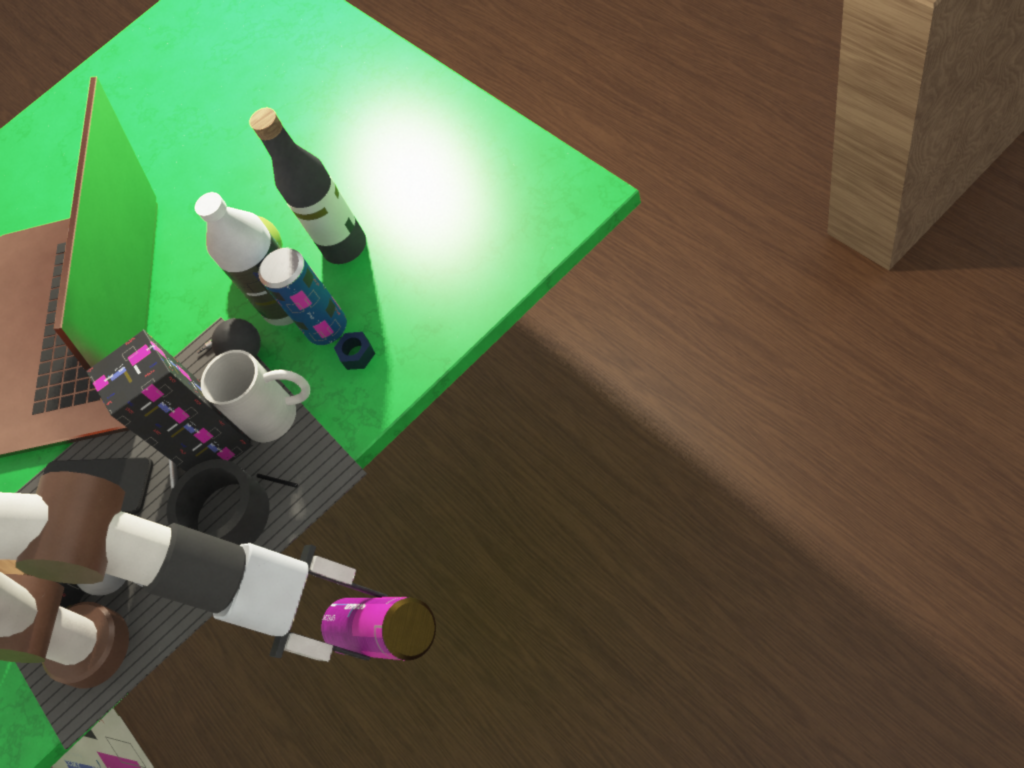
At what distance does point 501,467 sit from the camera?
6.513ft

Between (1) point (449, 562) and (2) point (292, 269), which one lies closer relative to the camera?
(2) point (292, 269)

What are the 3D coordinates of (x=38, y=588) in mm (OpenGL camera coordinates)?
(-453, -196, -955)

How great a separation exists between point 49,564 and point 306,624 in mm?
1223

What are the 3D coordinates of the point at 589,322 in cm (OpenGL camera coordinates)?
(16.3, 12.9, -209.4)

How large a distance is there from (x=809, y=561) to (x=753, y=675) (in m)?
0.225

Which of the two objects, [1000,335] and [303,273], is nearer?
[303,273]

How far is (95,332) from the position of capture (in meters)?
1.088

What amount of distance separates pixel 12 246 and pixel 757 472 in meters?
1.293

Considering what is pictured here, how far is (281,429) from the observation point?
1134 mm

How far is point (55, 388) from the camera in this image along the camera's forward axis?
1237mm

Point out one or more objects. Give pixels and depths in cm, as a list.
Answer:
- bottle (310,191): 112.6 cm

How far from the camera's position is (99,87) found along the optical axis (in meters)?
1.175

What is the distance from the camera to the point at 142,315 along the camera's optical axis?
1.252 meters

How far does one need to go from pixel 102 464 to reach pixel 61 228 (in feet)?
1.281

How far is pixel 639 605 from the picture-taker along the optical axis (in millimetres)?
1794

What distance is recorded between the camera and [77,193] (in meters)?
1.082

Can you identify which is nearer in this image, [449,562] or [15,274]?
[15,274]
